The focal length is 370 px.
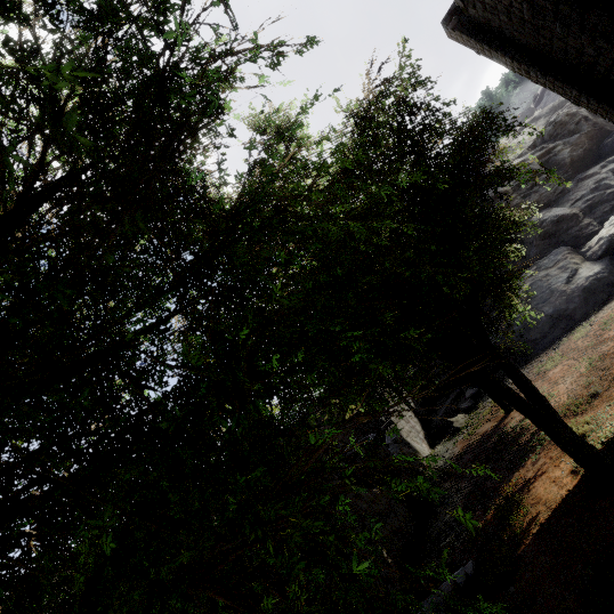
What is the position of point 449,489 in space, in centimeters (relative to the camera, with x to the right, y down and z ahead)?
(552, 708, 1446)

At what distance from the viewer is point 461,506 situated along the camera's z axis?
41.0 ft

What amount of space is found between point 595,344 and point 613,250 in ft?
22.6

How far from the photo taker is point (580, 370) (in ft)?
44.8

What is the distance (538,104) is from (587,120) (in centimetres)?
5635

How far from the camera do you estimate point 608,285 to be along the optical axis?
58.1ft

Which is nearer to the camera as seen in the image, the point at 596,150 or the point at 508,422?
the point at 508,422

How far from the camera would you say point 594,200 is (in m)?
21.6

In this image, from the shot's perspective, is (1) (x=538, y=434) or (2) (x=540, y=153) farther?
(2) (x=540, y=153)

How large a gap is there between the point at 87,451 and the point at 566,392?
50.3 feet

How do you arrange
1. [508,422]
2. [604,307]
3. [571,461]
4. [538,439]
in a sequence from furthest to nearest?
[604,307], [508,422], [538,439], [571,461]

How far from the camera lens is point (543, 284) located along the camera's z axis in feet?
67.5

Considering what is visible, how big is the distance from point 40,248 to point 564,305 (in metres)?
22.4

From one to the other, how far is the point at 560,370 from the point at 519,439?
421cm

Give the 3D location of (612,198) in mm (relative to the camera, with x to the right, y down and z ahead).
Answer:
(17827, -6391, 21337)

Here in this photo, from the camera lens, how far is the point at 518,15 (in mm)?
10756

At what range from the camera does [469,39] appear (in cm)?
1374

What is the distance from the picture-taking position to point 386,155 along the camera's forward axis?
8.56 meters

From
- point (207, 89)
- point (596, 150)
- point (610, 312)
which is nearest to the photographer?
point (207, 89)

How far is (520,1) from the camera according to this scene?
9.12 metres

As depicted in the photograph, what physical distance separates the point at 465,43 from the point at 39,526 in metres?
18.9

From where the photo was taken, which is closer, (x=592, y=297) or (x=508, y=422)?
(x=508, y=422)

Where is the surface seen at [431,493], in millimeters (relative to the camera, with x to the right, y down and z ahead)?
(554, 830, 1653)
